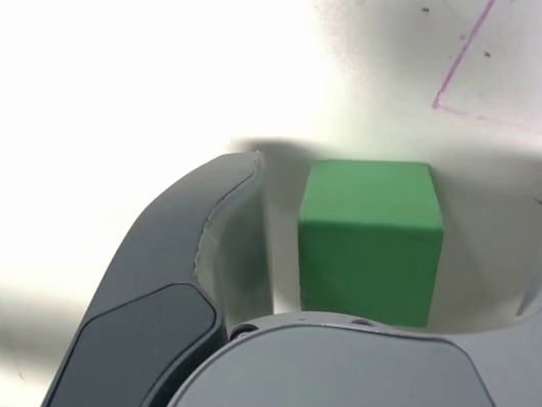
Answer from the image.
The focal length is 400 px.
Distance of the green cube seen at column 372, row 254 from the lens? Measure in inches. 4.5 in
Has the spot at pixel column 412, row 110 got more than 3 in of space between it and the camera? yes
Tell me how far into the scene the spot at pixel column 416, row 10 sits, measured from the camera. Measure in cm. 11.5 cm
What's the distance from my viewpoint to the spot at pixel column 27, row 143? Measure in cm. 17.2 cm
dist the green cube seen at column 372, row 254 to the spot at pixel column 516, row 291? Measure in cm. 8.4 cm
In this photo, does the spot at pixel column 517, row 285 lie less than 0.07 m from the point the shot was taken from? no
